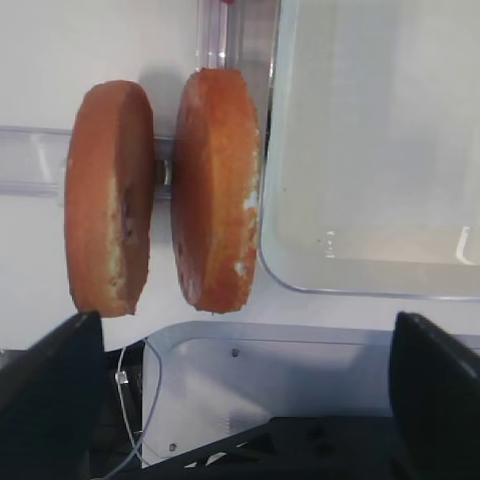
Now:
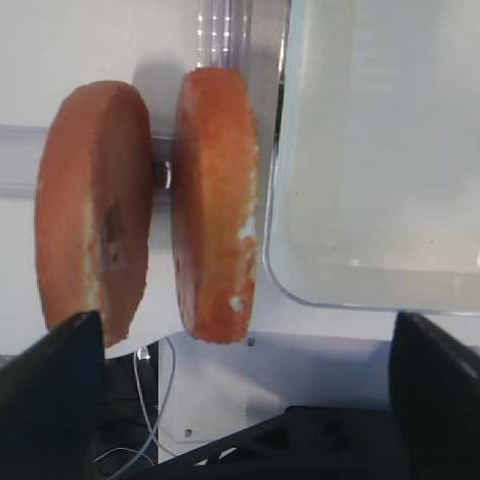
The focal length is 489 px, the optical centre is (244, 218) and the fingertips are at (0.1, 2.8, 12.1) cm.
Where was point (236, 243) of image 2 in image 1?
[240, 213]
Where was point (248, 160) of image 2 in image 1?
[250, 141]
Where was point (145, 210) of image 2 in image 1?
[149, 202]
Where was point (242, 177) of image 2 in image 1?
[245, 155]
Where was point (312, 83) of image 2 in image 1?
[298, 88]
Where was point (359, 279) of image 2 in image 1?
[343, 269]
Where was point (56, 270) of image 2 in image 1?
[84, 236]
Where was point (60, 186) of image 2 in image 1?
[88, 163]
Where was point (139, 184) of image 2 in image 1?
[145, 176]
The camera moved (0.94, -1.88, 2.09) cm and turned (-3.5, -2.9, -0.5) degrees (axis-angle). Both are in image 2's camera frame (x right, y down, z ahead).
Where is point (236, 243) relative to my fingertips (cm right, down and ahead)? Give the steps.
Match in image 1: (240, 213)
Lens distortion: small
Without the rotation = (240, 213) rotated by (3.5, 2.9, 0.5) degrees = (265, 183)
Shift in y = 183 - 243 = -60 px
Pixels from centre = 183 - 218 = -35 px
Depth = (focal length * move down - pixels from centre * move ahead) / shift = (489 * (-1.88) - (-35) * 2.09) / (-60) = (-919.32 - (-73.15)) / (-60) = -846.17 / (-60) = 14.1 cm
Right of the camera = (x - centre x) * depth / focal length = (236 - 244) * 14.1 / 489 = -0.2 cm
Down from the camera = (y - centre y) * depth / focal length = (243 - 218) * 14.1 / 489 = 0.7 cm
Offset = (right, down, depth) - fingertips = (-0.2, 0.7, 14.1) - (0.1, 2.8, 12.1) = (-0.3, -2.1, 2.0) cm
Between the fingers? no
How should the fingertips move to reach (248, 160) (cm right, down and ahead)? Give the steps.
Match in image 1: (250, 141)
Lens distortion: small
Without the rotation = (250, 141) rotated by (3.5, 2.9, 0.5) degrees = (276, 110)
Shift in y = 110 - 160 = -50 px
Pixels from centre = 110 - 218 = -108 px
Depth = (focal length * move down - pixels from centre * move ahead) / shift = (489 * (-1.88) - (-108) * 2.09) / (-50) = (-919.32 - (-225.72)) / (-50) = -693.6 / (-50) = 13.9 cm
Right of the camera = (x - centre x) * depth / focal length = (248 - 244) * 13.9 / 489 = 0.1 cm
Down from the camera = (y - centre y) * depth / focal length = (160 - 218) * 13.9 / 489 = -1.6 cm
Offset = (right, down, depth) - fingertips = (0.1, -1.6, 13.9) - (0.1, 2.8, 12.1) = (0.0, -4.4, 1.8) cm
Between the fingers? no
